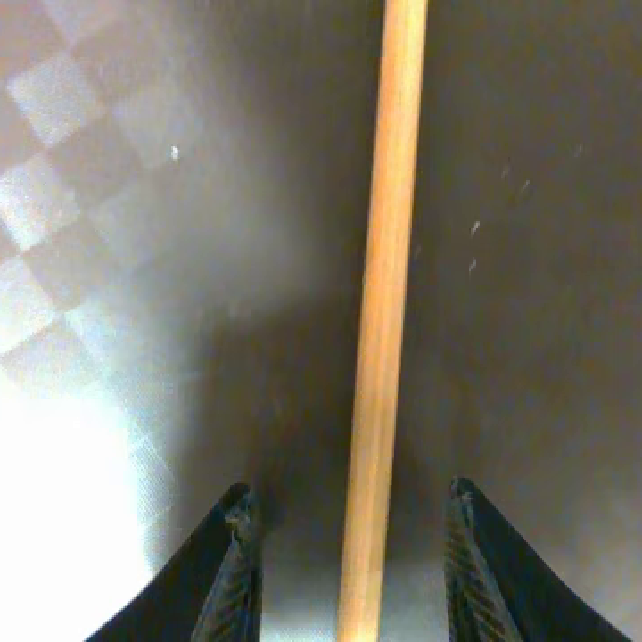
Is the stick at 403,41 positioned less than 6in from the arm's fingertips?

yes

